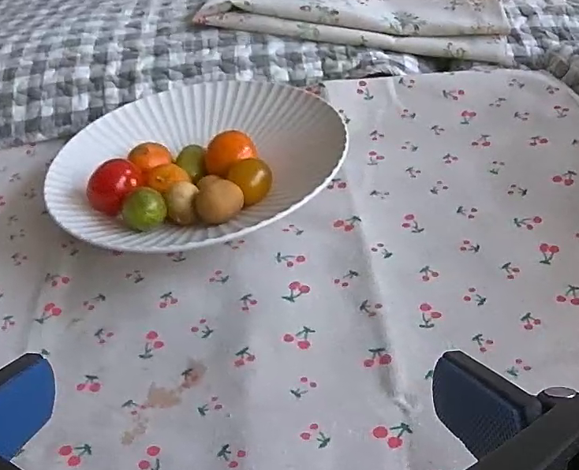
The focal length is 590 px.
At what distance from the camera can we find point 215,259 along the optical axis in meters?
0.370

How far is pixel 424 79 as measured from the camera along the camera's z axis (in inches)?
19.12

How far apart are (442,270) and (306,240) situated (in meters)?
0.089

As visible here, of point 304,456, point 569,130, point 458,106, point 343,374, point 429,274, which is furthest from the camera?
point 458,106

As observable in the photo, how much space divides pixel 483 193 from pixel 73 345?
0.919 feet

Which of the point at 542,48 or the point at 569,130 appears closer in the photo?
the point at 569,130

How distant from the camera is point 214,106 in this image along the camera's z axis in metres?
0.475

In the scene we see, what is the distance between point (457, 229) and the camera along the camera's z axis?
1.200 ft

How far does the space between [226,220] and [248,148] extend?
65 millimetres

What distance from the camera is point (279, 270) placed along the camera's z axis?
358mm

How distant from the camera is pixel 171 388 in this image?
11.66 inches

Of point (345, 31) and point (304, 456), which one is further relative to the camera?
point (345, 31)

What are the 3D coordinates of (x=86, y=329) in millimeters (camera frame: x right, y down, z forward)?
(-121, 57, 336)

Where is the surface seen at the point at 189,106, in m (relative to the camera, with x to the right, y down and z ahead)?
(-0.082, -0.107, 0.477)

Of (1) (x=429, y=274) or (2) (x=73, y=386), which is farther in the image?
(1) (x=429, y=274)

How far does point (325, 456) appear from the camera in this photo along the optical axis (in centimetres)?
25.5

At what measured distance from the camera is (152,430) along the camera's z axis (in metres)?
0.274

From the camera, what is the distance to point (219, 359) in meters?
0.306

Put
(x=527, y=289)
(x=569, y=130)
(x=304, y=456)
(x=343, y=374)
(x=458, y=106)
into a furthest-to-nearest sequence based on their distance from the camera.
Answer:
1. (x=458, y=106)
2. (x=569, y=130)
3. (x=527, y=289)
4. (x=343, y=374)
5. (x=304, y=456)

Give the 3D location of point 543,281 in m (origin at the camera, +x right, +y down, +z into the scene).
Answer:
(0.147, 0.028, 0.318)

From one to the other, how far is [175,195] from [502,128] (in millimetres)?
250

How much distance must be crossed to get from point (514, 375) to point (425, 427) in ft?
0.175

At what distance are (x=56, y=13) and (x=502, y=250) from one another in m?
0.610
